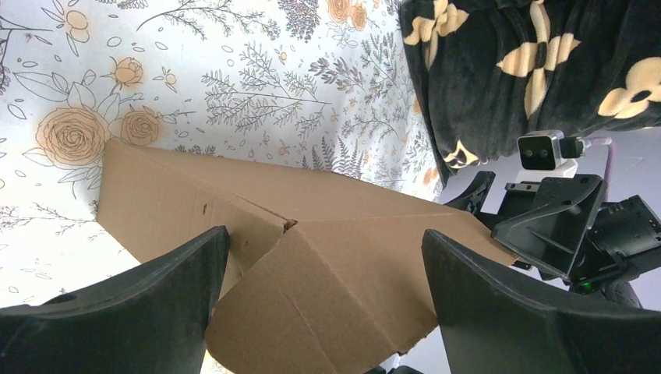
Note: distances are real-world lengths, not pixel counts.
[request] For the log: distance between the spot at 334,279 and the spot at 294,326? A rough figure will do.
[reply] 2 centimeters
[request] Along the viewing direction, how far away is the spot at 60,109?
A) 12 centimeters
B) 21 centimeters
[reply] B)
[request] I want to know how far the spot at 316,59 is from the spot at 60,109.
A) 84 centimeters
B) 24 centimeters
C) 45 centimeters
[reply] B)
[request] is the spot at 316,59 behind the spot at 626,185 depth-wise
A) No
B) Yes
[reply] A)
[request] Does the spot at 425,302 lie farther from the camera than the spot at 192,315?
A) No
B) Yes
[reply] B)
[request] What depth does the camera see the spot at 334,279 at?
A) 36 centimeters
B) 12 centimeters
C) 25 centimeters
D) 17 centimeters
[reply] B)
